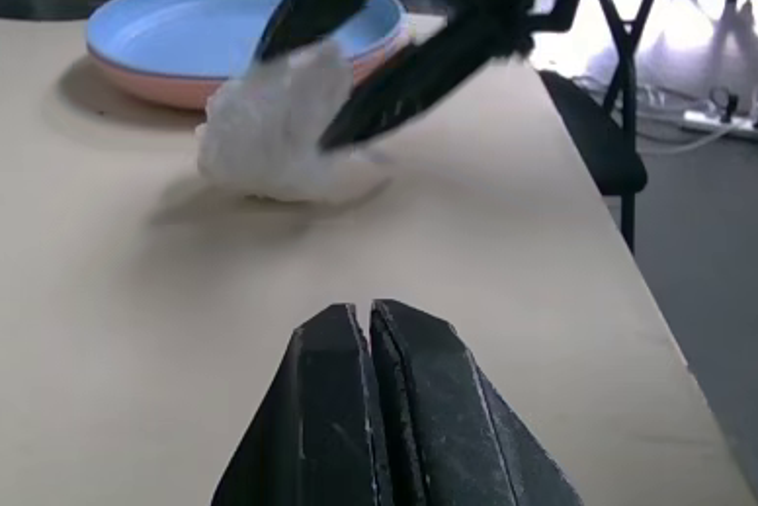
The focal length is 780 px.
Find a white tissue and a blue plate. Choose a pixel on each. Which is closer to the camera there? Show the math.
White tissue: at (272, 114), depth ≈ 30.5 cm
Blue plate: at (184, 26), depth ≈ 51.3 cm
Depths: 30.5 < 51.3
Answer: white tissue
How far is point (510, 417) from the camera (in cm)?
7.3
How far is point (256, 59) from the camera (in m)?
0.311
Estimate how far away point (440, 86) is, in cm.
27.5
